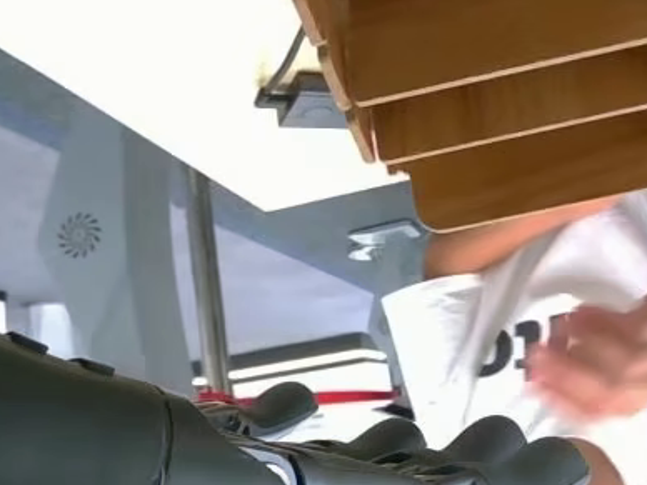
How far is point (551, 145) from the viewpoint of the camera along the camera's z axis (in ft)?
0.778

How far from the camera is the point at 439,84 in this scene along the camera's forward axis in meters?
0.202

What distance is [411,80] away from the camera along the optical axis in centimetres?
20.5

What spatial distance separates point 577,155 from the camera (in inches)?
9.19

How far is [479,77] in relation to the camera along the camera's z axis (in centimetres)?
20.0

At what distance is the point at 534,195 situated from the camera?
0.236m

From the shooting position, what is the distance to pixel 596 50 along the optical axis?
19.0 centimetres

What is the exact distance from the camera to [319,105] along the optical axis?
1.429 feet
